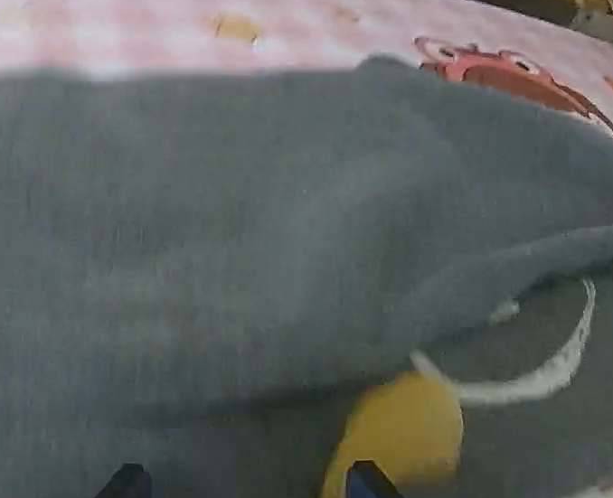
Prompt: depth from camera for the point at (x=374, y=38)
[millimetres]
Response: 479

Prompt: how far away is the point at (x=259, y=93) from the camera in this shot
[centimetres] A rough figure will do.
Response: 30

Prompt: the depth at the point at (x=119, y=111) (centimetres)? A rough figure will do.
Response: 26

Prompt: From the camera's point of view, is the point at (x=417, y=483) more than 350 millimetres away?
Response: no

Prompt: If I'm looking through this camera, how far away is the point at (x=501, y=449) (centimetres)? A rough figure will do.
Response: 23

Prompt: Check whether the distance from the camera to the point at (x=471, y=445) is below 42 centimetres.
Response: yes

